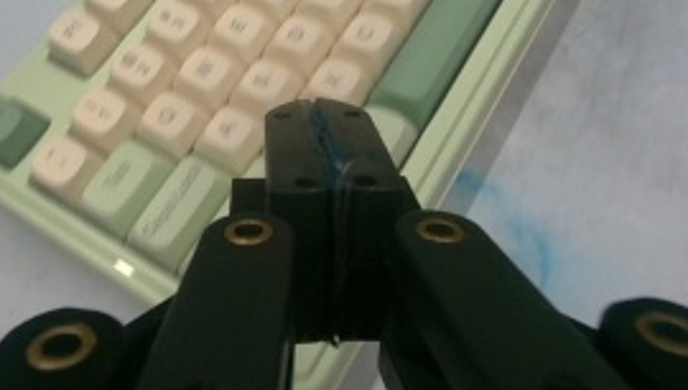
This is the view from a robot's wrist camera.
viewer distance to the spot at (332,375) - 0.14 meters.
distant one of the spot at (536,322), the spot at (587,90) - The spot at (587,90).
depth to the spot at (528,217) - 0.17 meters.
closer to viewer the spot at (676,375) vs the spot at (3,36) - The spot at (676,375).
